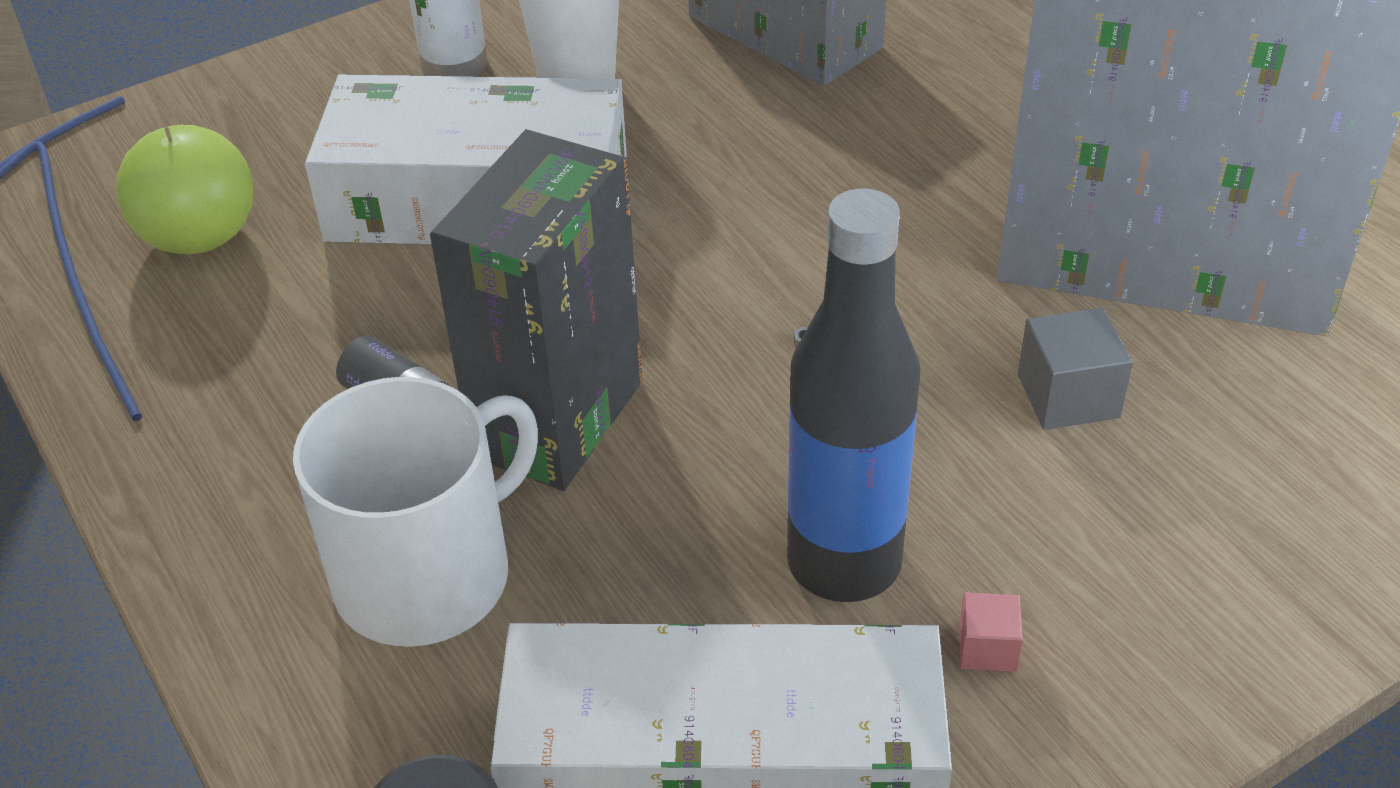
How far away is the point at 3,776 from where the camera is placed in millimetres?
1612

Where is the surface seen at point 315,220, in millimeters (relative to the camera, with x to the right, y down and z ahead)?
(-248, -112, 1075)

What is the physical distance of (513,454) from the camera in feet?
2.964

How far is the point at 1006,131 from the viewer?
1.123 m

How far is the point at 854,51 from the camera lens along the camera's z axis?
46.06 inches

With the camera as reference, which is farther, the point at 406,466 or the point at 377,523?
the point at 406,466

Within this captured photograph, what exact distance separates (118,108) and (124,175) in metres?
0.180

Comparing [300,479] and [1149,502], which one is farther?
[1149,502]

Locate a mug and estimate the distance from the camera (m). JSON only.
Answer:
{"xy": [400, 466], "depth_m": 0.871}

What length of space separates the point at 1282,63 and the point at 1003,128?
281 mm

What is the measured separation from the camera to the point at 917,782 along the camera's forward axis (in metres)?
0.714

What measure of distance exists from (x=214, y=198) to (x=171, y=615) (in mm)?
281

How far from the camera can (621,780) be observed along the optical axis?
719 millimetres

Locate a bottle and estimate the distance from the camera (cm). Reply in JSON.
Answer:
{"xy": [852, 413], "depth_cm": 75.1}

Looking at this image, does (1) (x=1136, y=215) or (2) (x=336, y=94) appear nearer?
(1) (x=1136, y=215)

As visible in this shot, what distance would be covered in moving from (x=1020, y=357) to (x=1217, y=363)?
117 millimetres

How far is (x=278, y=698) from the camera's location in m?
0.816

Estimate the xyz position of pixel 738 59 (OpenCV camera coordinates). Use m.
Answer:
(0.027, -0.239, 1.191)

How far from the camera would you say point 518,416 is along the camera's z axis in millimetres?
848
